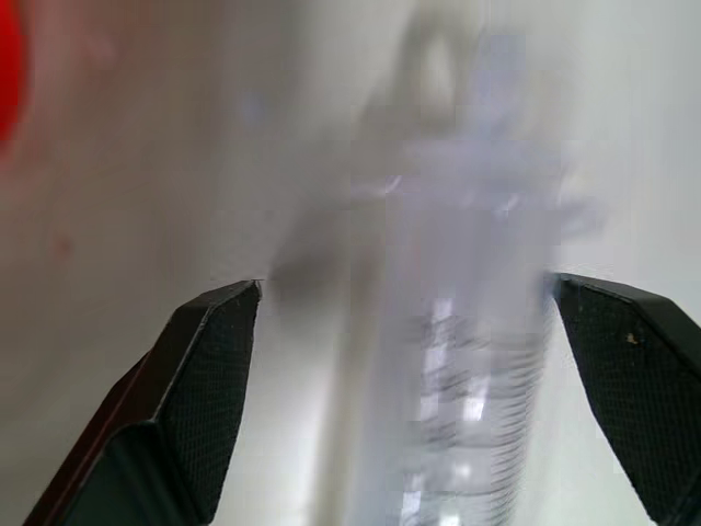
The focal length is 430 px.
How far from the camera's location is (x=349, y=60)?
106mm

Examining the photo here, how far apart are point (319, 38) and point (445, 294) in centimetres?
6.9

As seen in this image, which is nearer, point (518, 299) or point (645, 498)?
point (645, 498)

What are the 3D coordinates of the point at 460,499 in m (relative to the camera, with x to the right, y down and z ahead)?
(0.029, 0.059, 0.107)

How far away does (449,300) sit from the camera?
0.10 meters

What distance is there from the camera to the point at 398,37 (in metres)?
0.11

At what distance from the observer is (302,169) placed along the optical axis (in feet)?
0.35

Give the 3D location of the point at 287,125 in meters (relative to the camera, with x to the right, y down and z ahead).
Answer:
(-0.014, -0.033, 0.105)

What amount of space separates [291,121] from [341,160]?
15 mm

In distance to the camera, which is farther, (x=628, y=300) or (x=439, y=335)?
(x=439, y=335)

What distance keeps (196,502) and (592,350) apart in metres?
0.08

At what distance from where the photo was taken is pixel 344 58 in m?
0.10

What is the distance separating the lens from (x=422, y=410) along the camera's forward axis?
4.27 inches

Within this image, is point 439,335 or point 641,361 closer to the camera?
point 641,361

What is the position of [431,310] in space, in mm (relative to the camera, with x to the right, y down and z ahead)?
(21, 12, 107)

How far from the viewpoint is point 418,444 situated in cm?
10.9

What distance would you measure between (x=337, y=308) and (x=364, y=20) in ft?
0.24

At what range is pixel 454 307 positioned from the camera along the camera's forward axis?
0.10 meters

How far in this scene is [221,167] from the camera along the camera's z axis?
103mm

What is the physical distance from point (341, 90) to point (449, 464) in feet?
0.32

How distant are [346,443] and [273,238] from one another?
0.06 metres
